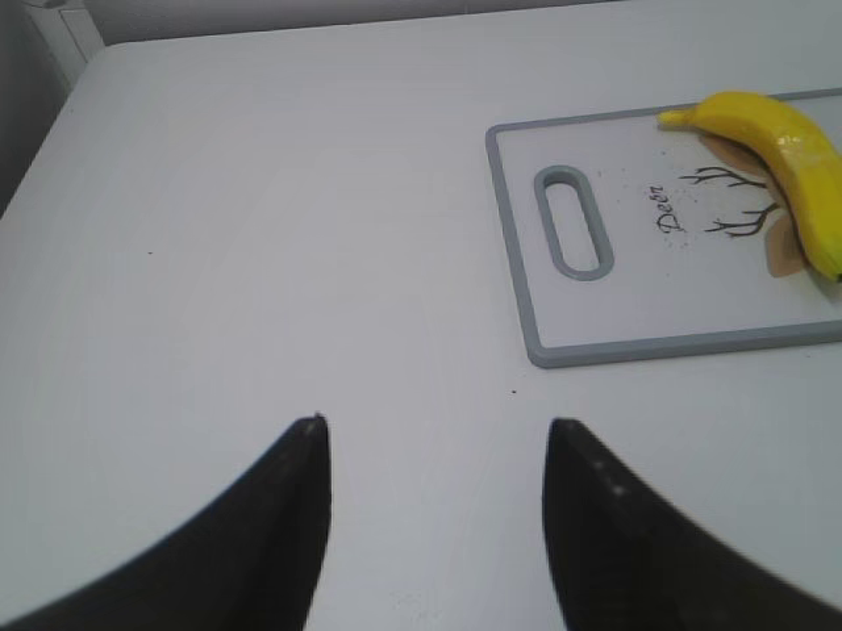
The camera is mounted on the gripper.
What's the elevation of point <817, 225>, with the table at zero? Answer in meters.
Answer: 0.029
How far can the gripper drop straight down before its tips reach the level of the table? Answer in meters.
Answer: 0.223
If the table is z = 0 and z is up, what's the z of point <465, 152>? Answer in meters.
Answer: 0.000
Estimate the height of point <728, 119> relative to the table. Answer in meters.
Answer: 0.027
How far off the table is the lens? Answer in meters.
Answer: 0.337
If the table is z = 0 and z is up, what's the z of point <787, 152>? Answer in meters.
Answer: 0.032
